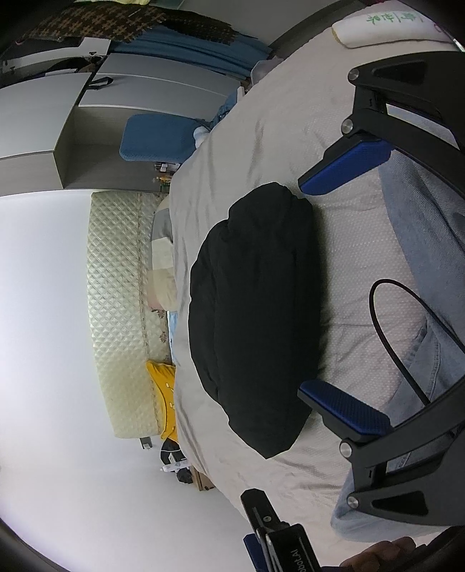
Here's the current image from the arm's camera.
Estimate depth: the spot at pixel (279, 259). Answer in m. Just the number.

0.345

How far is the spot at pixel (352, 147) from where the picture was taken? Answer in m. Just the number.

0.063

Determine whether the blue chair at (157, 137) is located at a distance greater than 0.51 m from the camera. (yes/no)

yes

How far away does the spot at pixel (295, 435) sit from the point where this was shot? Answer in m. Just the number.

0.345

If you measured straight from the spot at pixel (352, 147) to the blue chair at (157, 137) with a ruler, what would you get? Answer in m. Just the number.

1.270

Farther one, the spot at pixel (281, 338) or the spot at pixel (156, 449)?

spot at pixel (156, 449)

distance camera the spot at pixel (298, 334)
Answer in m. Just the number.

0.335

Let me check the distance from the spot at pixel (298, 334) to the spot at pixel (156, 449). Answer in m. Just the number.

1.867

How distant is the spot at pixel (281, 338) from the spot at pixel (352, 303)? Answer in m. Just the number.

0.132

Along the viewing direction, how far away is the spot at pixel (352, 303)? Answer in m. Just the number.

0.329

